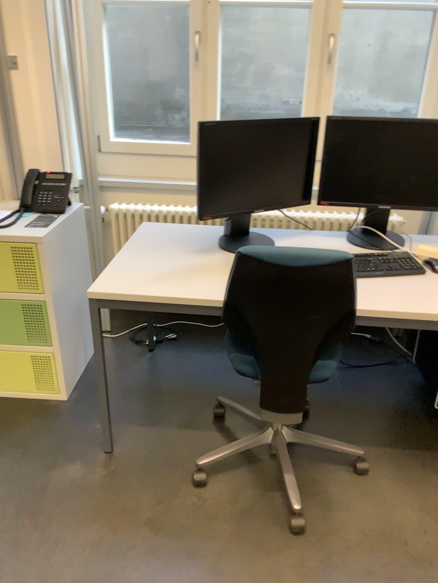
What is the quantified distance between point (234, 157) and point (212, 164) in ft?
0.35

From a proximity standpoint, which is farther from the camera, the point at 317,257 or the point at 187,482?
the point at 187,482

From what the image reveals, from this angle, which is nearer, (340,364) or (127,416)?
(127,416)

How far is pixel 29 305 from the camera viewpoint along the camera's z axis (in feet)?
6.83

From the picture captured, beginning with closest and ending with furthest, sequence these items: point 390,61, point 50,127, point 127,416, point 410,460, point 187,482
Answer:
point 187,482
point 410,460
point 127,416
point 50,127
point 390,61

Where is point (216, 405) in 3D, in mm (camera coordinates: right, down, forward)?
(-6, 541, 2168)

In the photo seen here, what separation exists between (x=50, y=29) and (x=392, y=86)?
10.4 feet

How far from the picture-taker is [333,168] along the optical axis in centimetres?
201

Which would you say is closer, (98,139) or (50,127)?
(50,127)

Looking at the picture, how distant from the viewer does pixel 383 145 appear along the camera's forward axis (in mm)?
1949

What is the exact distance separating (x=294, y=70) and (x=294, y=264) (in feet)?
11.4

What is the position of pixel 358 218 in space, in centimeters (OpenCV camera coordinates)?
(73, -35, 251)

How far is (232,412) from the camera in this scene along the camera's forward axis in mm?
2135

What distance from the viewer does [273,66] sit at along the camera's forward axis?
4.26m

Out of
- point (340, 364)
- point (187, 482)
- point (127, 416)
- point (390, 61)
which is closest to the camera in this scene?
point (187, 482)

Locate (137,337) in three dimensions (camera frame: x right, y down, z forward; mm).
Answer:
(-460, 295, 2736)

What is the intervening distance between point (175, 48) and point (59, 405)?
346cm

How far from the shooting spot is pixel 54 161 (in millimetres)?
2365

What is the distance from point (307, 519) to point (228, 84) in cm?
361

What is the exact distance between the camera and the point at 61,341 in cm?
219

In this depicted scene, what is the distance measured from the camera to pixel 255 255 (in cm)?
142

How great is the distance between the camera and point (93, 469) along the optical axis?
188 cm

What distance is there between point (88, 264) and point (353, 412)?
1495 millimetres
